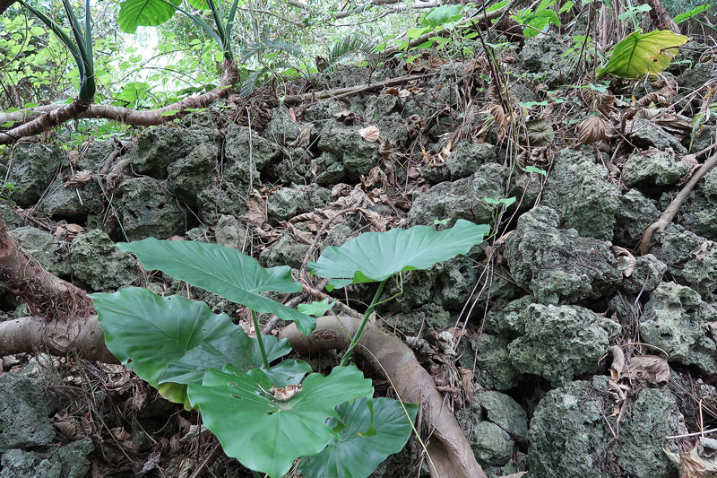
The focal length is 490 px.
(1) The large green leaf seen at (181,340) — how long is it? Give it in mm. Number only.
Solution: 448
(2) The gray rock seen at (558,260) — how long is it? Give it in mm. Number only.
Solution: 300
(3) Which one is closer to the lens, the taro plant seen at (255,368) or the gray rock seen at (558,260), in this image?
Solution: taro plant
(4) Is the exposed root seen at (405,385) small enough across to fit a 51 millimeters opening?
Solution: No.
(5) How far is the taro plant seen at (255,368) located from the gray rock seen at (558,260)? Give it in mm. Number only.
Solution: 786
(6) distance camera the large green leaf seen at (181,340)
Give it in mm. Number only.
Solution: 1033
(7) So how far away from us is the exposed root seen at (405,385) in this picture? Give it in mm. Number only.
Solution: 1126
